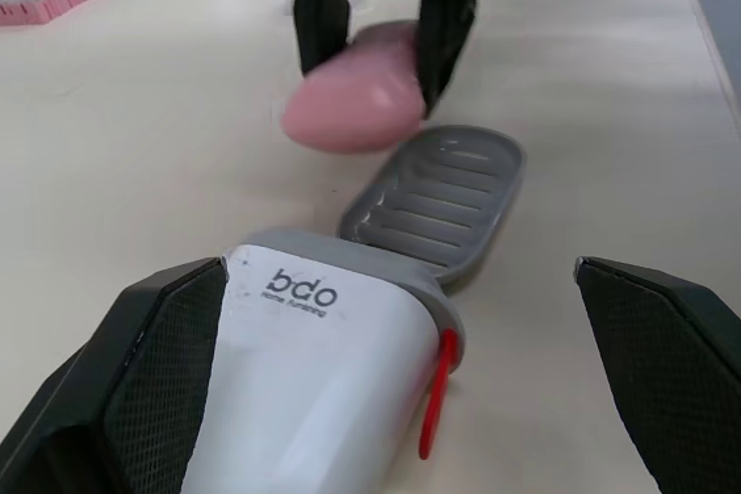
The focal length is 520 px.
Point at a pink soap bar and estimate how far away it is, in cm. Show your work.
Location: (358, 103)
Opposite edges: (290, 97), (418, 83)
Size in pixels = sqrt((418 - 290)^2 + (97 - 83)^2) = 129 px
Actual size ≈ 4.3 cm
Depth = focal length * actual size / size in pixels = 520 * 4.3 / 129 = 17.3 cm
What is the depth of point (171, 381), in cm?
7.4
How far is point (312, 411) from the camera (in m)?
0.109
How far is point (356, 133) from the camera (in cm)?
16.6
